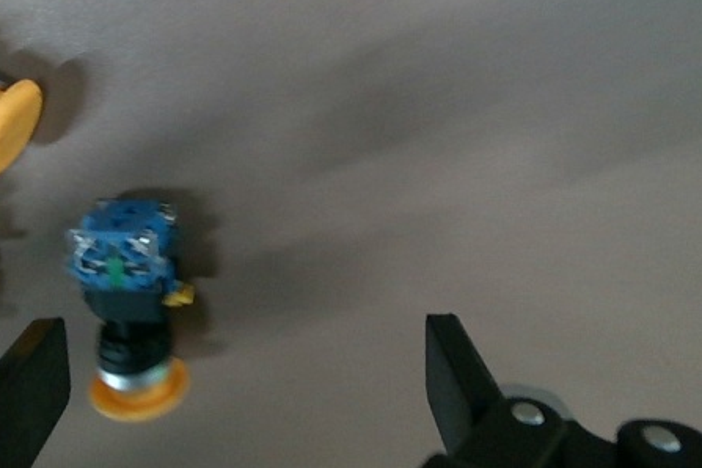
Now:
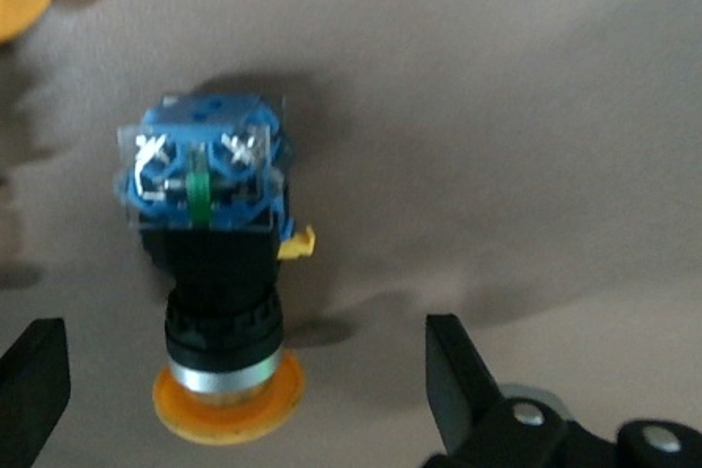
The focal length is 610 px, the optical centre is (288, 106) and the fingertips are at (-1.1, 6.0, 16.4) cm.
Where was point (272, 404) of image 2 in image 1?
[167, 394]
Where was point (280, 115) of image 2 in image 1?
[172, 214]
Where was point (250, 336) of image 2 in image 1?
[149, 352]
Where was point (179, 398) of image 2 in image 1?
[106, 393]
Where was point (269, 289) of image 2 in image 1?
[161, 323]
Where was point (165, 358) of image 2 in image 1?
[97, 368]
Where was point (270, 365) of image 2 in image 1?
[164, 369]
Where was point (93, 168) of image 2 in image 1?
[53, 243]
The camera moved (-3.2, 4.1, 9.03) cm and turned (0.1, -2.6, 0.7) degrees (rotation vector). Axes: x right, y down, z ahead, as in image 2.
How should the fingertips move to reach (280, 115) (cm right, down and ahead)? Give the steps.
Match in image 1: (172, 214)
Lens distortion: small
With the camera's turn undone = (172, 214) rotated by (-0.1, 2.6, -0.7) degrees = (202, 216)
Parallax in y = 216 - 115 = 101 px
Pixels from centre = 216 - 106 = 110 px
Depth = (focal length * move down - pixels from centre * move ahead) / parallax = (610 * 4.1 - 110 * 9.03) / 101 = (2501 - 993.3) / 101 = 1507.7 / 101 = 14.9 cm
Right of the camera = (x - centre x) * depth / focal length = (280 - 288) * 14.9 / 610 = -0.2 cm
Down from the camera = (y - centre y) * depth / focal length = (115 - 106) * 14.9 / 610 = 0.2 cm
From the fingertips = (right, down, depth) - fingertips = (-0.2, 0.2, 14.9) - (-1.1, 6.0, 16.4) = (0.9, -5.8, -1.5) cm
Would the fingertips close on that exact spot? no
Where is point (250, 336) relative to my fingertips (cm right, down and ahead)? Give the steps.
Match in image 1: (149, 352)
Lens distortion: small
With the camera's turn undone = (149, 352) rotated by (-0.1, 2.6, -0.7) degrees = (181, 352)
Parallax in x = 181 - 250 = -69 px
Pixels from centre = 181 - 288 = -107 px
Depth = (focal length * move right - pixels from centre * move ahead) / parallax = (610 * (-3.2) - (-107) * 9.03) / (-69) = (-1952 - (-966.21)) / (-69) = -985.79 / (-69) = 14.3 cm
Right of the camera = (x - centre x) * depth / focal length = (250 - 288) * 14.3 / 610 = -0.9 cm
Down from the camera = (y - centre y) * depth / focal length = (336 - 106) * 14.3 / 610 = 5.4 cm
From the fingertips = (right, down, depth) - fingertips = (-0.9, 5.4, 14.3) - (-1.1, 6.0, 16.4) = (0.2, -0.6, -2.1) cm
Would the fingertips close on that exact spot? yes
